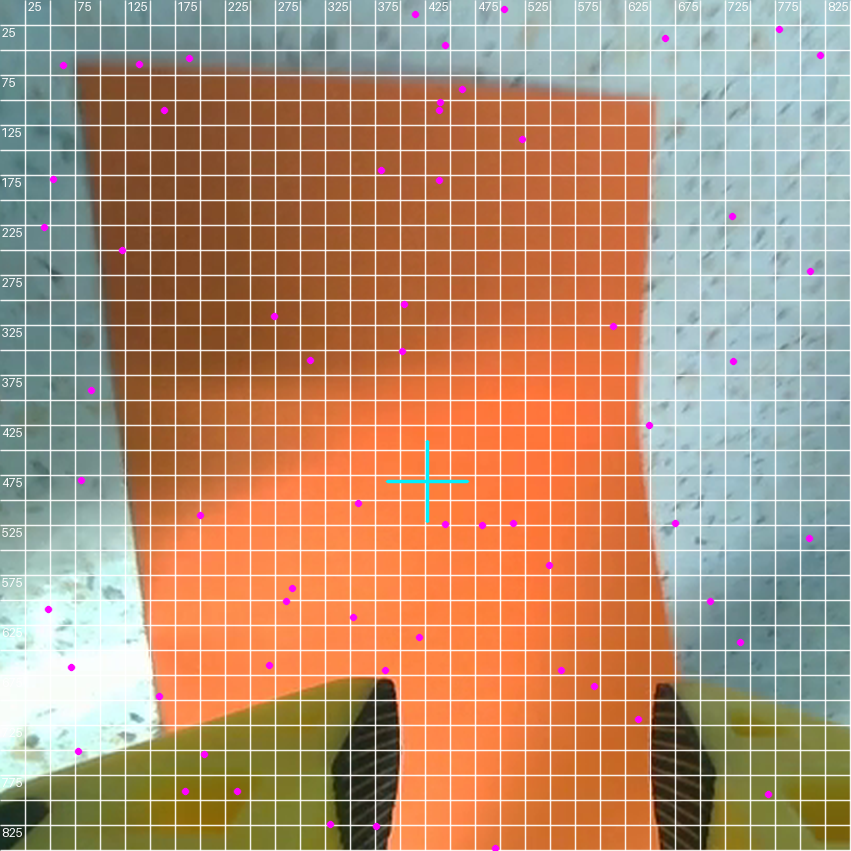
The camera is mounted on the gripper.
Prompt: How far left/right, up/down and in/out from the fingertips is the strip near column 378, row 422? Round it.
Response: The fingertips need to go 1 inch left, 0 inches up and 2 inches forward.

